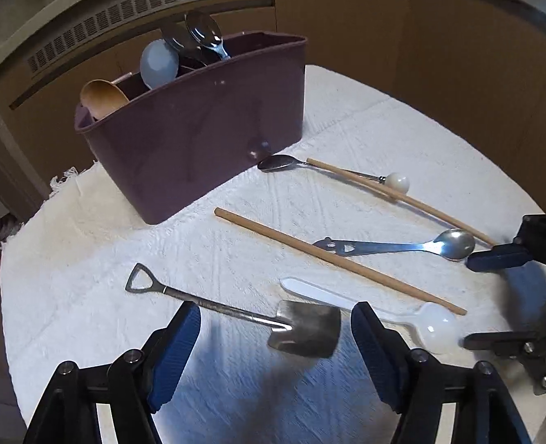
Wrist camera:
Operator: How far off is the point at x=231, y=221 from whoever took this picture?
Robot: 194 mm
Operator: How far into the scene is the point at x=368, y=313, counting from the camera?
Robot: 98 mm
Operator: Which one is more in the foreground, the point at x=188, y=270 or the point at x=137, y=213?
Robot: The point at x=188, y=270
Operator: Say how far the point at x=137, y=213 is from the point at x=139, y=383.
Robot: 181 mm
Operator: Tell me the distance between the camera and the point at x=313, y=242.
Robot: 181 mm
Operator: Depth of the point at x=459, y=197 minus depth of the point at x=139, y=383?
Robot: 143 mm
